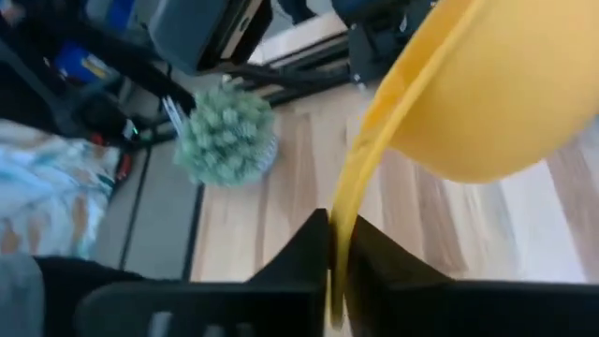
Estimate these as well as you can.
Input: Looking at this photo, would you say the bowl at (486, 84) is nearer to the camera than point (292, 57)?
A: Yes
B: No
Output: A
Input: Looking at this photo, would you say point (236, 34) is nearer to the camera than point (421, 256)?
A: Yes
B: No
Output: A
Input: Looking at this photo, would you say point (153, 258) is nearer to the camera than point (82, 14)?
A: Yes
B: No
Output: B
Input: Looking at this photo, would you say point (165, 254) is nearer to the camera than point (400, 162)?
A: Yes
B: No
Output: B
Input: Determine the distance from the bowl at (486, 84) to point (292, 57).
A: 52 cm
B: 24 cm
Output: A
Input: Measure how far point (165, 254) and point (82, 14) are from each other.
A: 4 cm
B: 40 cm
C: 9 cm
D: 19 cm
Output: B
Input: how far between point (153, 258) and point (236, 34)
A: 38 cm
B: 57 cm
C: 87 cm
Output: B
